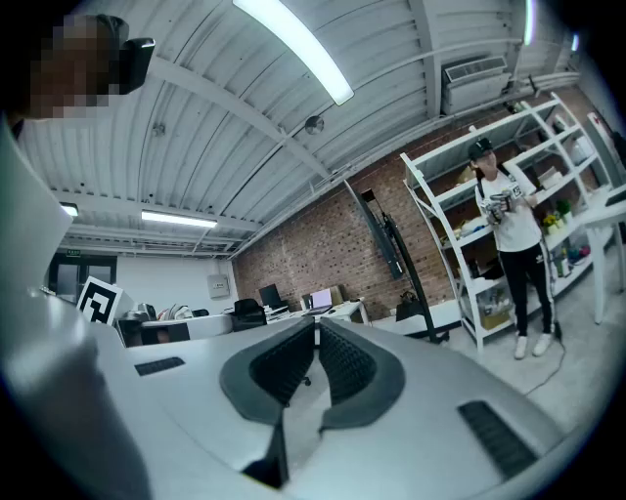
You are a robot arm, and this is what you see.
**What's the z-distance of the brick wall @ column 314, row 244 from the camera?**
2.52 meters

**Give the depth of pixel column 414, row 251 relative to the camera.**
1.65 meters

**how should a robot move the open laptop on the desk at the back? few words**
close lid, grip base, keep level

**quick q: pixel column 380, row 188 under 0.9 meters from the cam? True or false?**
false

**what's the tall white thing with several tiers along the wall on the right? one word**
Shelf

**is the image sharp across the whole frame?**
No, the room is reasonably clear but it's soft and distorted towards the dark fisheye edges.

